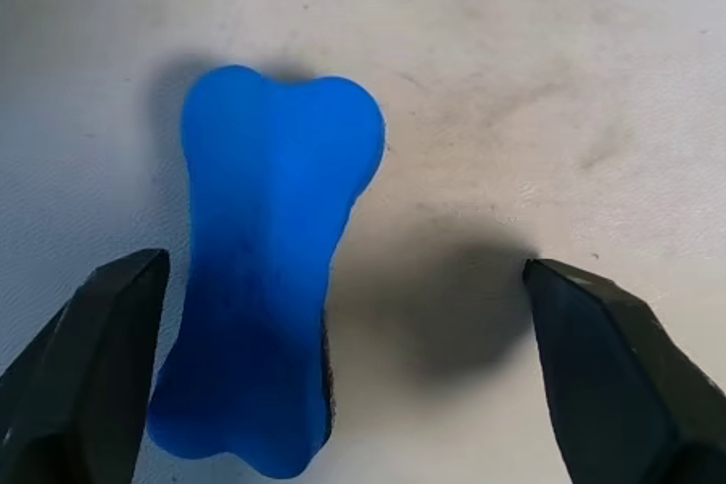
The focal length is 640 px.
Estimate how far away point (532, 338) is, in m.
0.134
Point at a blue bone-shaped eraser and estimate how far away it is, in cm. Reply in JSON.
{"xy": [264, 266], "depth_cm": 11.4}
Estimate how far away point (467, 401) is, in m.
0.135
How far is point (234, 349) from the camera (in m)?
0.116
